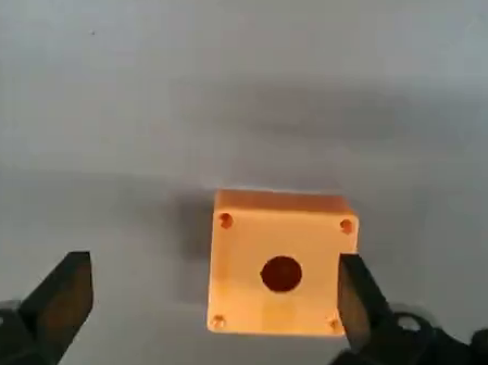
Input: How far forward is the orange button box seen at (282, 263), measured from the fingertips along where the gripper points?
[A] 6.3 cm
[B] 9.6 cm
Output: [A]
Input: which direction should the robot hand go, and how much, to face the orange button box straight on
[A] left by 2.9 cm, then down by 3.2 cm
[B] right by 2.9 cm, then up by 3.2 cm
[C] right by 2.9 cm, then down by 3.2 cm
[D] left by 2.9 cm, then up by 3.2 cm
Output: [C]
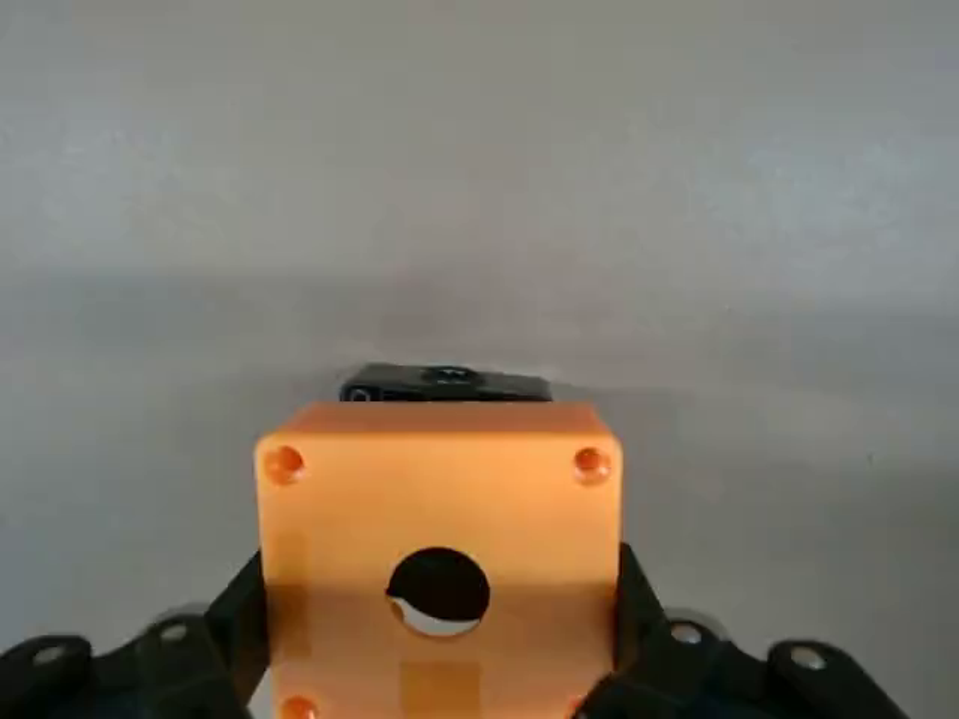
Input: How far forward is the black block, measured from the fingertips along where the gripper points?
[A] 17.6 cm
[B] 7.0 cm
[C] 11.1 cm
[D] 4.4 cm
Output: [D]
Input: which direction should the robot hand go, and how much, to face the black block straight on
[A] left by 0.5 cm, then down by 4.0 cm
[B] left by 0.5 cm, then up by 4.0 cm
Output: [B]
